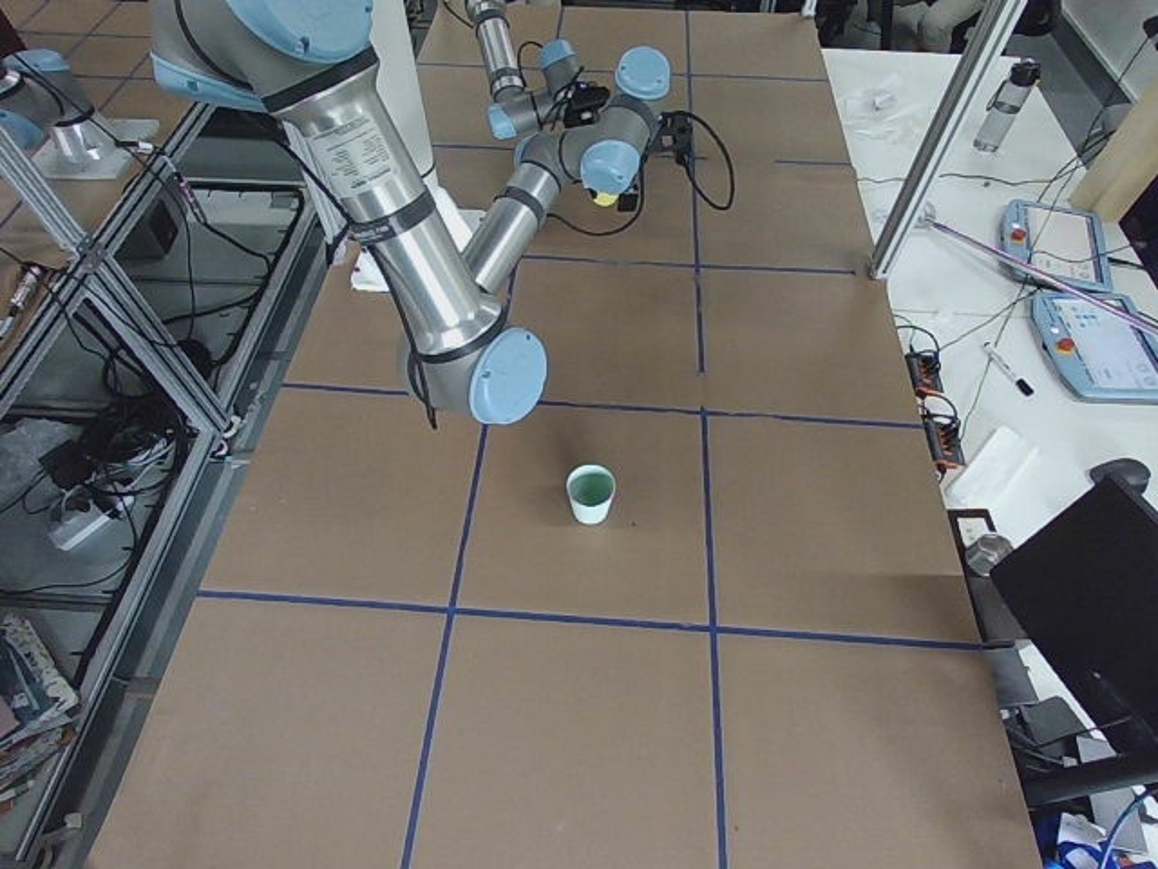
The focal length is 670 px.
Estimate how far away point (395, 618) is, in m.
1.015
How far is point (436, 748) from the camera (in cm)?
91.2
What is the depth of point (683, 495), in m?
1.137
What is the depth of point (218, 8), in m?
0.555
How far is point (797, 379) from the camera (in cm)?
128.4
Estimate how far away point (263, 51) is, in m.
0.565
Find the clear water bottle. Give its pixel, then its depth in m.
(1003, 105), 1.825 m
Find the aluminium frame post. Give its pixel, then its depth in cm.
(990, 28), 101.8 cm
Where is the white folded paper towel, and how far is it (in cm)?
(1005, 458), 128.1 cm
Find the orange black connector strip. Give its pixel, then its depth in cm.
(945, 435), 128.4 cm
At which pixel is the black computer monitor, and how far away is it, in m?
(1095, 569), 0.806 m
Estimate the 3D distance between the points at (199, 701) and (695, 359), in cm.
99.5
